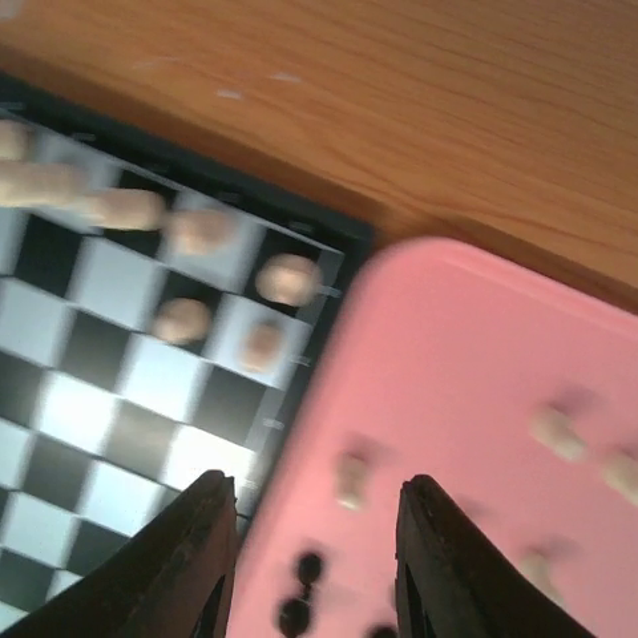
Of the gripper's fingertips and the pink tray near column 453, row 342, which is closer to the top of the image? The pink tray near column 453, row 342
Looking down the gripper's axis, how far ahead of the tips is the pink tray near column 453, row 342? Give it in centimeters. 13.0 cm
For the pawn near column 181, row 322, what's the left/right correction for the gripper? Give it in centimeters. Left 5.5 cm
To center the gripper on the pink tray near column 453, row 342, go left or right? Right
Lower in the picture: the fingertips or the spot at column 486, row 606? The spot at column 486, row 606
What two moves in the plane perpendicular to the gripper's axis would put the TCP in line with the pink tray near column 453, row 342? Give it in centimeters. Right 5.6 cm and down 3.6 cm
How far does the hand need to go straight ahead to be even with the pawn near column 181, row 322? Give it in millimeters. 108 mm
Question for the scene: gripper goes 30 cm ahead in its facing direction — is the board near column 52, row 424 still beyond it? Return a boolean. False
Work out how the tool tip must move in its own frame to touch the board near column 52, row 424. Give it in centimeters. Left 12.2 cm, down 7.2 cm and forward 11.6 cm
